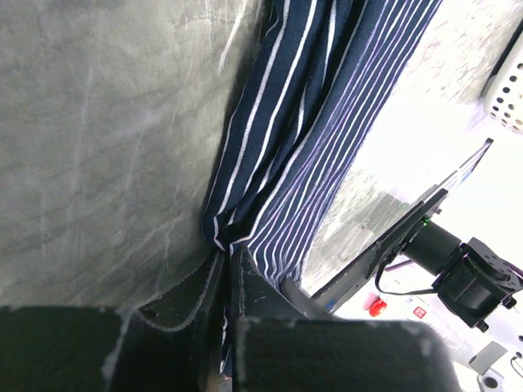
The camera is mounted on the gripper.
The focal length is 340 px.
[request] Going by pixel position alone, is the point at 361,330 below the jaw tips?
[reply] Yes.
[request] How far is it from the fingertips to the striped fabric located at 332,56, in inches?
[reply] 3.4 in away.
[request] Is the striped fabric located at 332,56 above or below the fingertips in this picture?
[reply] In the picture, the striped fabric located at 332,56 is above the fingertips.
